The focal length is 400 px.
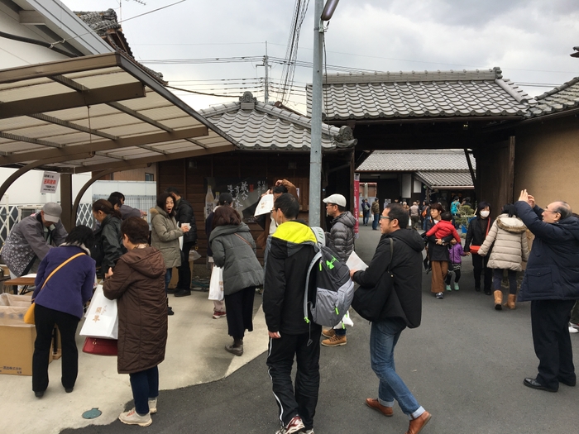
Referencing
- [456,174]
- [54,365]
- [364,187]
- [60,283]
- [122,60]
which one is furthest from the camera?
[364,187]

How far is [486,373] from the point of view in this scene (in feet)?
15.1

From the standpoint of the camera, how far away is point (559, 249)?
4223mm

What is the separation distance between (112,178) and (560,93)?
50.8ft

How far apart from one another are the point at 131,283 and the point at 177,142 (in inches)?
151

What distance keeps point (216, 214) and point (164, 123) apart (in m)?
1.41

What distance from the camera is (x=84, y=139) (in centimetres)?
545

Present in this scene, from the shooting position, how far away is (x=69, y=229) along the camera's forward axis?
24.1 feet

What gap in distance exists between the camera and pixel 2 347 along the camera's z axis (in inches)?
169

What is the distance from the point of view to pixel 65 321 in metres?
3.78

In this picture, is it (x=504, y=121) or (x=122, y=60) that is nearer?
(x=122, y=60)

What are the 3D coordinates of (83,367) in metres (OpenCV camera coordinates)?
(-2.39, 1.74, 4.58)

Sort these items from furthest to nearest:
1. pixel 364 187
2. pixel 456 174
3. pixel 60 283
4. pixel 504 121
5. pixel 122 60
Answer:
pixel 364 187
pixel 456 174
pixel 504 121
pixel 60 283
pixel 122 60

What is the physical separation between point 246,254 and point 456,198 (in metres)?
21.9

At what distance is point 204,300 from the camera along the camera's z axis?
7.45 meters

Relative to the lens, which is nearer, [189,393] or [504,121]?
[189,393]

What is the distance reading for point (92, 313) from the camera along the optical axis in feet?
11.1

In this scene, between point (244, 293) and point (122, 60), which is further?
point (244, 293)

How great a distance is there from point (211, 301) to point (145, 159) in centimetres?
284

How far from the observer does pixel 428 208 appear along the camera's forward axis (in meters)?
17.6

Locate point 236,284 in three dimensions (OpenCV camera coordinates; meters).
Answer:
(-0.63, 0.80, 4.68)

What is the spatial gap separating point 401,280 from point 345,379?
66.9 inches

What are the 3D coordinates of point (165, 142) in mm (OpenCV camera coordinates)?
(-1897, -1142, 6074)
